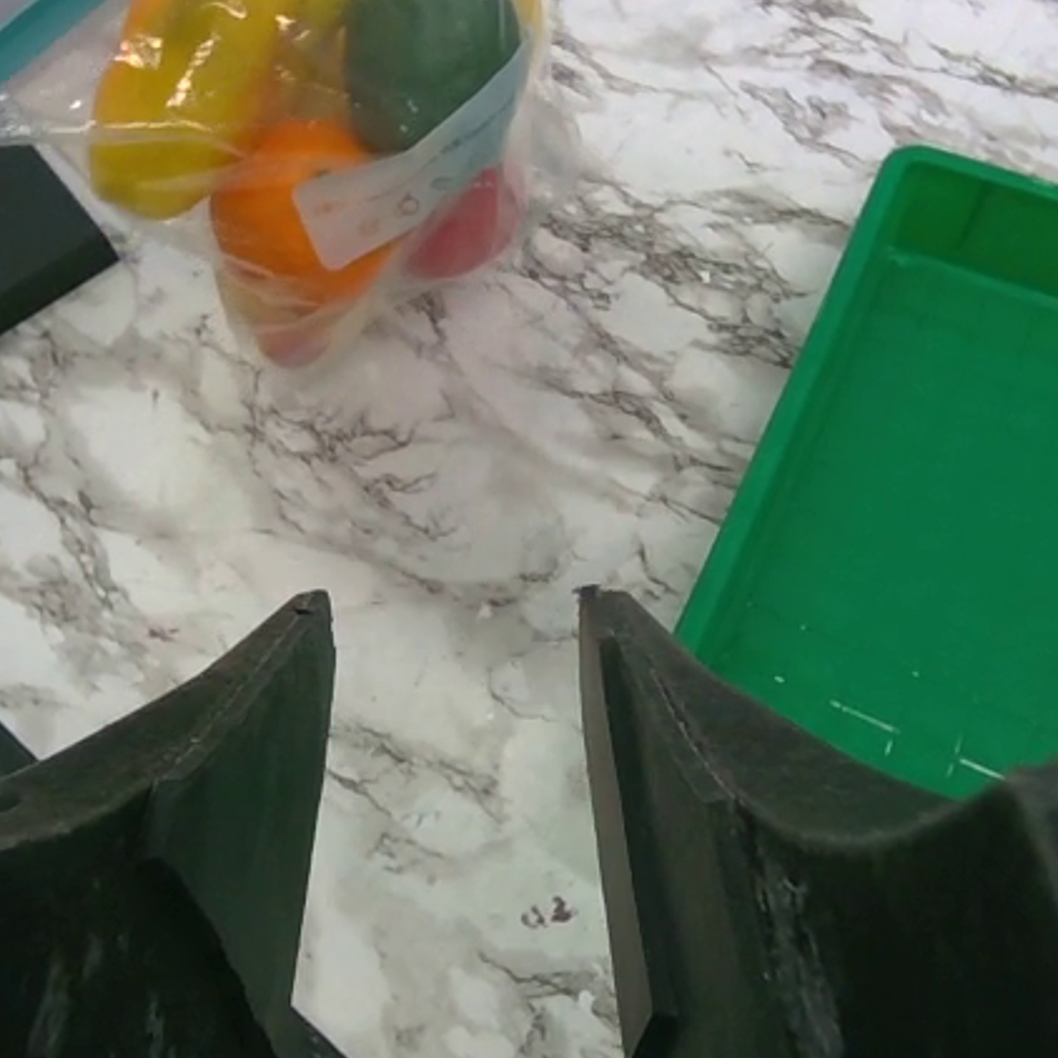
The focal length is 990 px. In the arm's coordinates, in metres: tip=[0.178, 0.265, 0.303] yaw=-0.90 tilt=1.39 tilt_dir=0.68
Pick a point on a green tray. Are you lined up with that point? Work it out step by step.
Green tray: at (1001, 550)
Going straight down, the gripper lands at: (548, 888)
Gap right in the image ≈ 0.212 m
Gap up in the image ≈ 0.139 m
Image right, in the arm's axes = (cos(yaw), sin(yaw)) = (cos(-0.90), sin(-0.90)) = (0.622, -0.783)
Image up, in the arm's axes = (-sin(yaw), cos(yaw)) = (0.783, 0.622)
Move = gap right × image right + gap up × image up = 0.212 × (0.622, -0.783) + 0.139 × (0.783, 0.622) = (0.241, -0.080) m
Goal = tip + move = (0.178, 0.265) + (0.241, -0.080) = (0.419, 0.185) m
Distance to move = √(0.241² + (-0.080)²) = 0.254 m
Lined up (within 0.02 m)? 0.254 ≥ 0.02, so no
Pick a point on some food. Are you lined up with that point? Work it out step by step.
Food: at (432, 23)
Going straight down, the gripper lands at: (548, 888)
Gap right in the image ≈ -0.019 m
Gap up in the image ≈ 0.233 m
Image right, in the arm's axes = (cos(yaw), sin(yaw)) = (cos(-0.90), sin(-0.90)) = (0.622, -0.783)
Image up, in the arm's axes = (-sin(yaw), cos(yaw)) = (0.783, 0.622)
Move = gap right × image right + gap up × image up = -0.019 × (0.622, -0.783) + 0.233 × (0.783, 0.622) = (0.171, 0.160) m
Goal = tip + move = (0.178, 0.265) + (0.171, 0.160) = (0.349, 0.425) m
Distance to move = √(0.171² + 0.160²) = 0.234 m
Lined up (within 0.02 m)? 0.234 ≥ 0.02, so no
